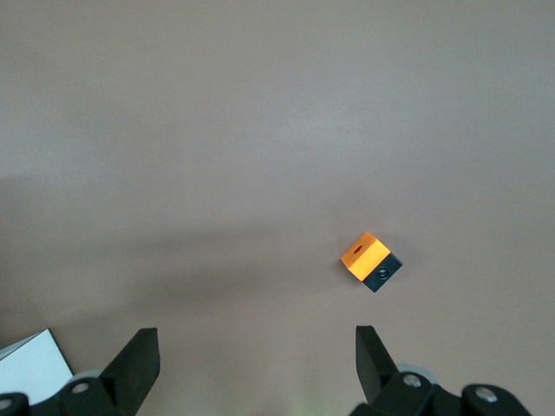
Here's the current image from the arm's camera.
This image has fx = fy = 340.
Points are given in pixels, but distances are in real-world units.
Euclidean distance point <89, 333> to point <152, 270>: 18.1 cm.
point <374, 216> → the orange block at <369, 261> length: 10.3 cm.
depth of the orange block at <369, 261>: 56.8 cm.
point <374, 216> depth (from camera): 63.3 cm.
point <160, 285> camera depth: 64.5 cm.
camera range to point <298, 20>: 58.9 cm.
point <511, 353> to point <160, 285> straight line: 71.1 cm.
